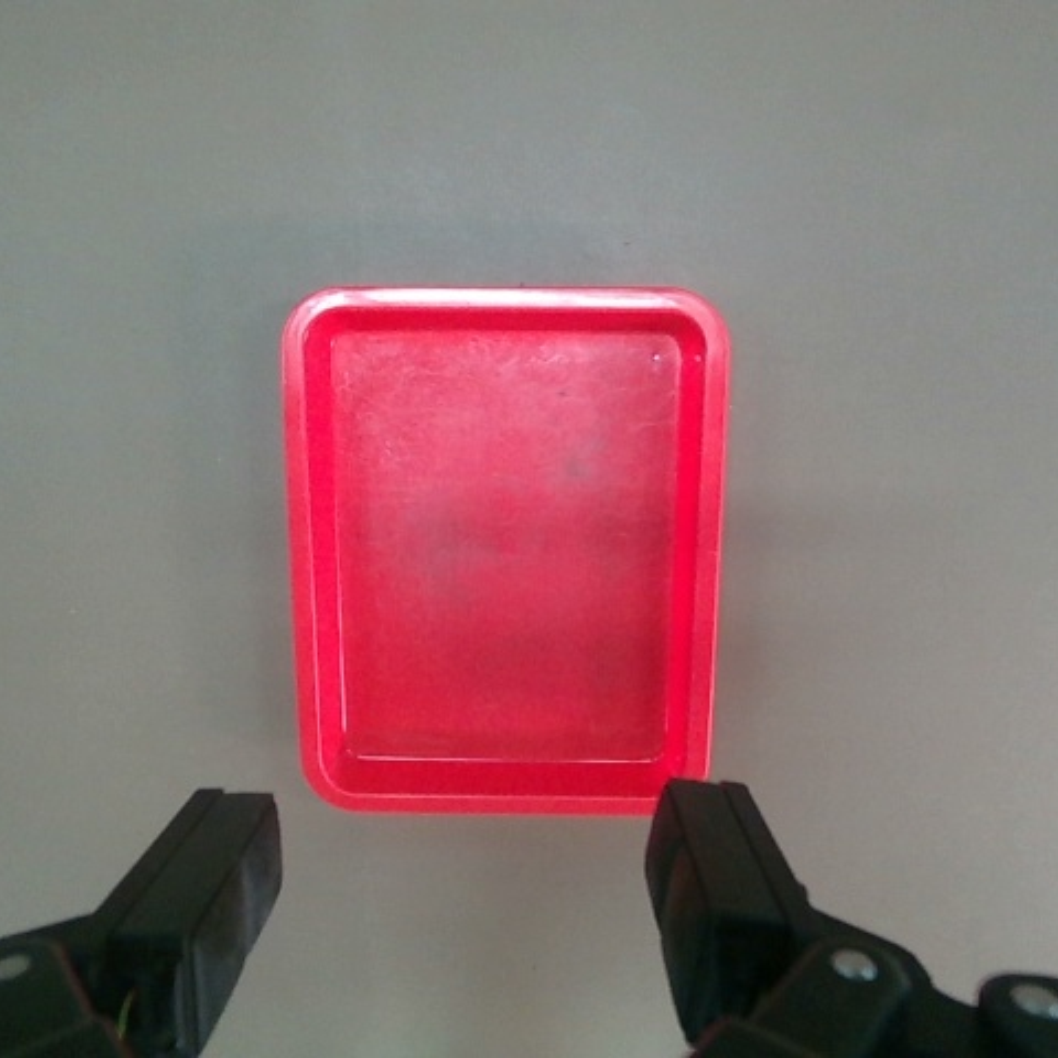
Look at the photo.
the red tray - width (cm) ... 26.3
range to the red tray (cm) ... 54.3
